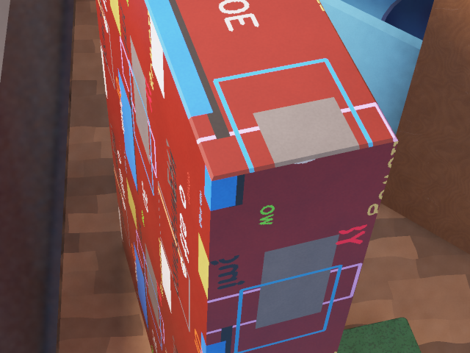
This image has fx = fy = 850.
Input: Distance from camera to the point at (1, 232): does it exceed 90 cm?
Output: Nope.
Input: If I'm looking through this camera, how far away is the point at (398, 93)? Tell me briefly.
Output: About 52.8 cm from the camera.
Input: camera to the point at (247, 218) distance pls
Tell me briefly.
Output: 23.6 cm.
Input: Is the point at (382, 1) more in the foreground than the point at (417, 51)?
Output: Nope.
